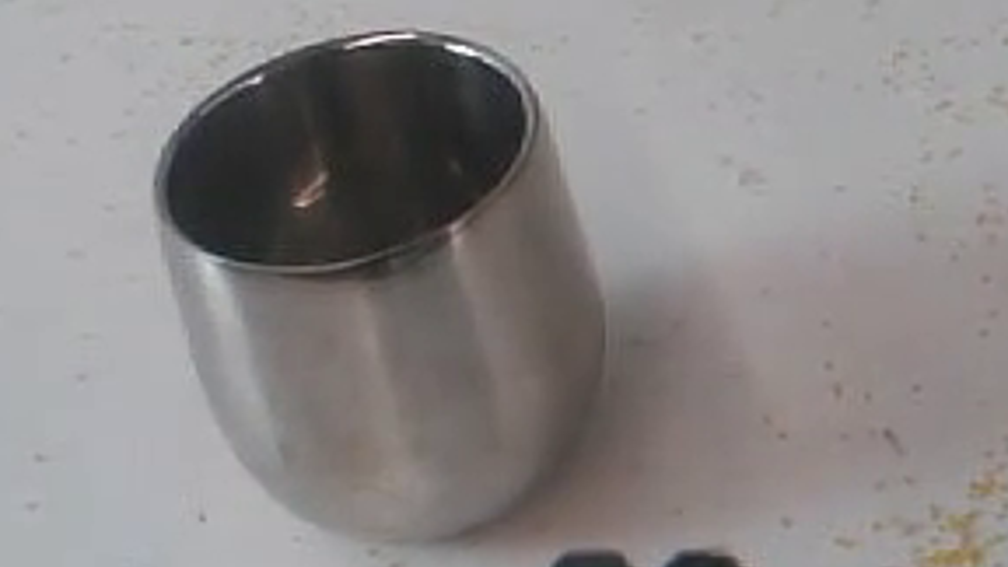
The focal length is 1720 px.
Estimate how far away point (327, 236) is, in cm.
32.3
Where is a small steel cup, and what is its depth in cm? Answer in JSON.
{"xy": [383, 271], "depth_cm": 26.8}
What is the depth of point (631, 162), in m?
0.400
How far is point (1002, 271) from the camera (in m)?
0.355
